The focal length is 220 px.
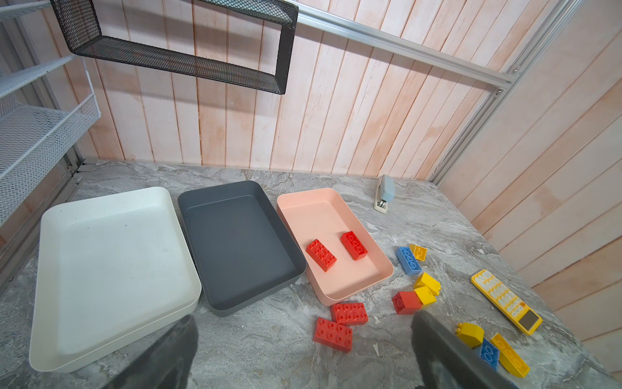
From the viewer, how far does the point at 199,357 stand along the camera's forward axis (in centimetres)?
31.9

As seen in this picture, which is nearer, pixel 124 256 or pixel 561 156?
pixel 124 256

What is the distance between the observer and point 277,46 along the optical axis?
51.8 cm

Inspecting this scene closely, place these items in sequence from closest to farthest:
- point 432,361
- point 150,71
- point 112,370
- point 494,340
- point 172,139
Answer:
point 432,361 < point 112,370 < point 494,340 < point 150,71 < point 172,139

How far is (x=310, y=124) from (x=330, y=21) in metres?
0.24

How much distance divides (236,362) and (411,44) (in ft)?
2.38

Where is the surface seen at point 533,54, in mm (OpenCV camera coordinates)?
(673, -404, 642)

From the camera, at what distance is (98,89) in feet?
1.58

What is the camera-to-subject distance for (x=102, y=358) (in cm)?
29.2

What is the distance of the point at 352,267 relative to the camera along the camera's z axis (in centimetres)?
49.4

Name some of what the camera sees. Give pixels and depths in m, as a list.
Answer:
- white tray (100, 269): 0.365 m
- dark grey tray (235, 242): 0.463 m
- pink tray (322, 208): 0.608 m

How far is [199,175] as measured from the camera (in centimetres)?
58.3

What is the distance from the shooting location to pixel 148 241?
418 mm

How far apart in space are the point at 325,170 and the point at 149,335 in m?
0.62

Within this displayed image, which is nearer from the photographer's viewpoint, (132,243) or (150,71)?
(132,243)

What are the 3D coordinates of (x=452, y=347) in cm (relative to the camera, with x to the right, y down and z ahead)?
(4.8, 4.5, 7.1)

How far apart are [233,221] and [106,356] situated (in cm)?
27.7

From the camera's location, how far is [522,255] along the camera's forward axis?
68.0 cm
